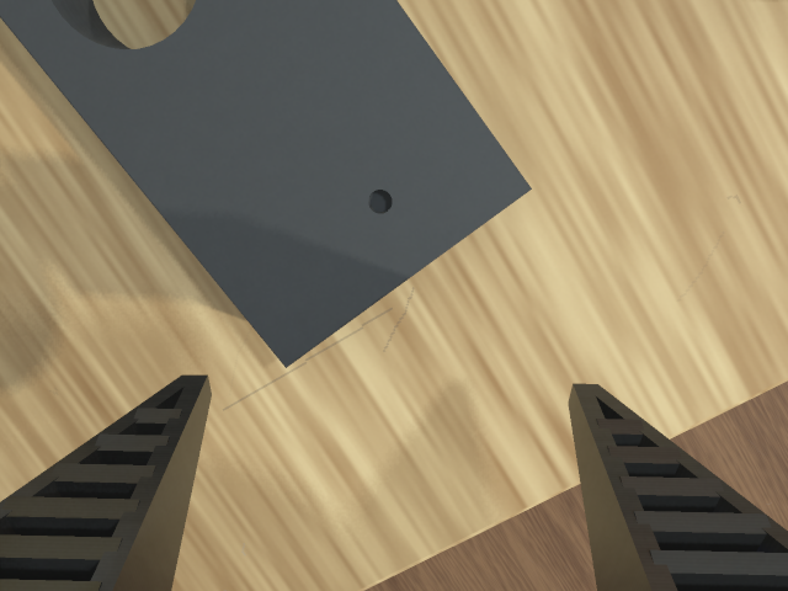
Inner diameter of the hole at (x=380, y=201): 0.2 inches
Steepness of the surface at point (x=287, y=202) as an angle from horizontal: 0°
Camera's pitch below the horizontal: 76°
